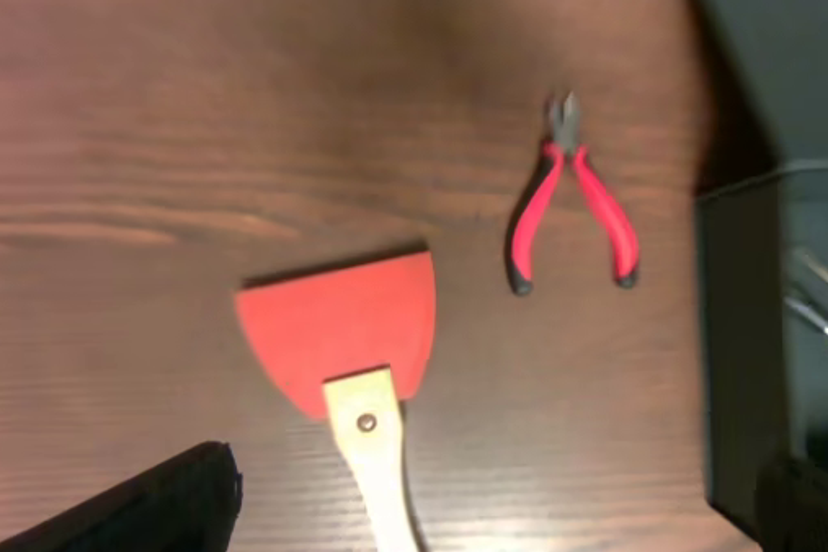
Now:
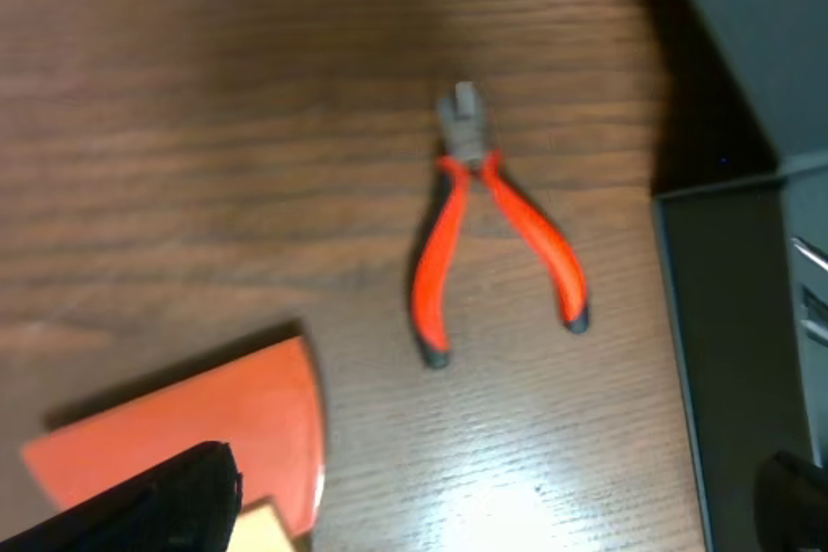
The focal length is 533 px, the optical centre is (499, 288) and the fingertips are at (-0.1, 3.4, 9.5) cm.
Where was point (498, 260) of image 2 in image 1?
[574, 226]
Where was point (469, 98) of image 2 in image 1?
[570, 106]
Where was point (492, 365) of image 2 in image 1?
[559, 302]
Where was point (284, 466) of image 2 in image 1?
[404, 343]
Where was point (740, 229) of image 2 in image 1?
[753, 213]
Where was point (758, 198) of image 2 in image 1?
[765, 190]
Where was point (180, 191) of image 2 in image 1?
[363, 143]
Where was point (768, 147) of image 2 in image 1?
[775, 150]
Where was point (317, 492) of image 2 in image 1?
[423, 367]
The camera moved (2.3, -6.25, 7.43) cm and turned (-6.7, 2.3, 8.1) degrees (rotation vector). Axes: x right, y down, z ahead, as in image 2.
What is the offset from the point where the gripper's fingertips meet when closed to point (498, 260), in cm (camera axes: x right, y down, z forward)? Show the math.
Match in image 1: (574, 226)
Lens distortion: small
Without the rotation = (574, 226) rotated by (6.7, -2.3, -8.1) degrees = (540, 154)
Parallax in y = 154 - 260 = -106 px
Pixels from centre = 154 - 288 = -134 px
Depth = (focal length * move down - pixels from centre * move ahead) / parallax = (533 * (-6.25) - (-134) * 7.43) / (-106) = (-3331.25 - (-995.62)) / (-106) = -2335.63 / (-106) = 22.0 cm
Right of the camera = (x - centre x) * depth / focal length = (498 - 499) * 22.0 / 533 = 0.0 cm
Down from the camera = (y - centre y) * depth / focal length = (260 - 288) * 22.0 / 533 = -1.2 cm
From the fingertips = (right, down, depth) - fingertips = (0.0, -1.2, 22.0) - (-0.1, 3.4, 9.5) = (0.1, -4.6, 12.5) cm
Is that point where the fingertips would close? no
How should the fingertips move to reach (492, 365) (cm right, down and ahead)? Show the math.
Match in image 1: (559, 302)
Lens distortion: small
Without the rotation = (559, 302) rotated by (6.7, -2.3, -8.1) degrees = (535, 233)
Parallax in y = 233 - 365 = -132 px
Pixels from centre = 233 - 288 = -55 px
Depth = (focal length * move down - pixels from centre * move ahead) / parallax = (533 * (-6.25) - (-55) * 7.43) / (-132) = (-3331.25 - (-408.65)) / (-132) = -2922.6 / (-132) = 22.1 cm
Right of the camera = (x - centre x) * depth / focal length = (492 - 499) * 22.1 / 533 = -0.3 cm
Down from the camera = (y - centre y) * depth / focal length = (365 - 288) * 22.1 / 533 = 3.2 cm
From the fingertips = (right, down, depth) - fingertips = (-0.3, 3.2, 22.1) - (-0.1, 3.4, 9.5) = (-0.2, -0.2, 12.6) cm
Is that point where the fingertips would close? no
